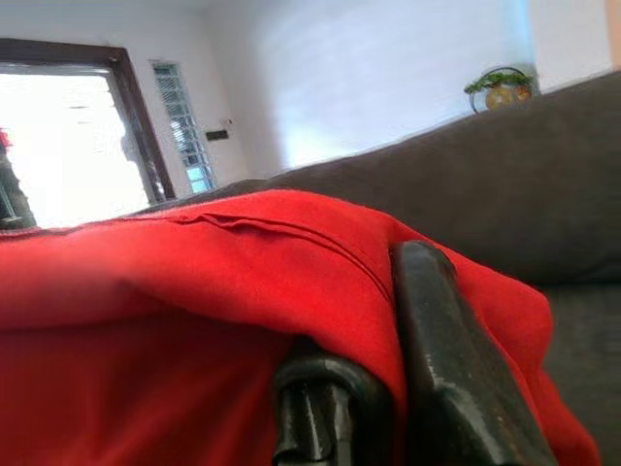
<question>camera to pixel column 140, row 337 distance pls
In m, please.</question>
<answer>0.084 m</answer>
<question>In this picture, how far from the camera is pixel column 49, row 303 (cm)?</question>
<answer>8.0 cm</answer>
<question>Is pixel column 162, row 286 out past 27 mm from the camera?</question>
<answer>yes</answer>
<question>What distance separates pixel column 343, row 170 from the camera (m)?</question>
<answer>0.568 m</answer>
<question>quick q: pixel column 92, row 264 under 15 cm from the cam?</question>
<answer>yes</answer>
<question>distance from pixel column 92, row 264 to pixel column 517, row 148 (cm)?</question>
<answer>45.2 cm</answer>
